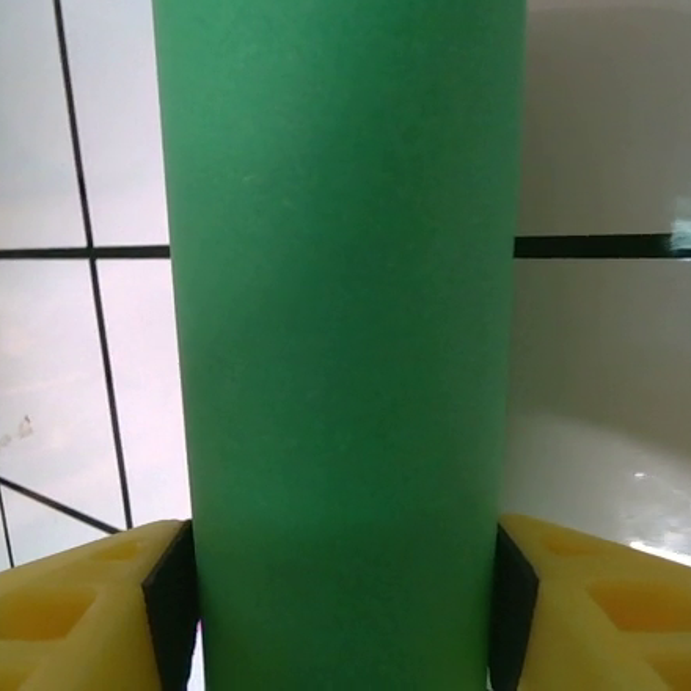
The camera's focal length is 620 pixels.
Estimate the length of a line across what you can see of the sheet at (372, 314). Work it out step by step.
Actual size: about 4.0 cm
Edges: (176, 314), (509, 314)
Apparent size = 509 - 176 = 333 px
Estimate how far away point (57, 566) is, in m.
0.075
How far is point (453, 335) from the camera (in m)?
0.067
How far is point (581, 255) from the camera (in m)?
0.108
